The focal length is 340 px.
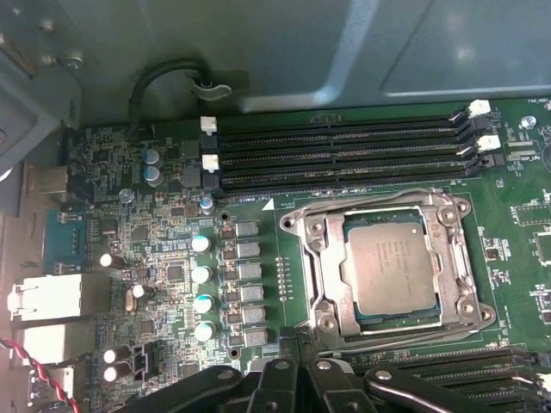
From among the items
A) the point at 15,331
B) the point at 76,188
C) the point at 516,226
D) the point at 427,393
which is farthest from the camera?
the point at 516,226

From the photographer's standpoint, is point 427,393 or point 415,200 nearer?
point 427,393

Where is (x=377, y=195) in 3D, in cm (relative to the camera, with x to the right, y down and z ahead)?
(5.4, -0.8, 18.0)

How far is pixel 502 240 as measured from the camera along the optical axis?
17.9 cm

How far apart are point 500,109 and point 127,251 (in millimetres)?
223

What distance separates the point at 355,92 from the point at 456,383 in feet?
0.498

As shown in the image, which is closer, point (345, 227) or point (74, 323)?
point (74, 323)

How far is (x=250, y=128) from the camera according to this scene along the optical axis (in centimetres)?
18.4

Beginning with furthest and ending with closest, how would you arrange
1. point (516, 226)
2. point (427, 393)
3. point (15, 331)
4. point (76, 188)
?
point (516, 226), point (76, 188), point (15, 331), point (427, 393)

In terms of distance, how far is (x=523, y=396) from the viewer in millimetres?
156

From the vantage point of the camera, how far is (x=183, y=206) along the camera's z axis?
17.6 cm

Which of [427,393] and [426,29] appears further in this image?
[426,29]

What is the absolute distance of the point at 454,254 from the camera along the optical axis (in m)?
0.171

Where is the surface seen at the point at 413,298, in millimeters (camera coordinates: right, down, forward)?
(66, 42, 162)

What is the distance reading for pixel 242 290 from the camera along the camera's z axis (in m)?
0.160

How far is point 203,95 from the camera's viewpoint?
16.8 cm

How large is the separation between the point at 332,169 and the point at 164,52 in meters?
0.098

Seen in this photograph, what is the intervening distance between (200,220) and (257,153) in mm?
46

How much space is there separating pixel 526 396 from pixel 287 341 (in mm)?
117

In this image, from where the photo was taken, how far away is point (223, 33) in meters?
0.137

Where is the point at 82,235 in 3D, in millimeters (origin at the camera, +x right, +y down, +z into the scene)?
(-96, 12, 168)

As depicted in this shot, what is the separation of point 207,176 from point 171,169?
0.102ft

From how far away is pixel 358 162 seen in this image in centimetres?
18.2
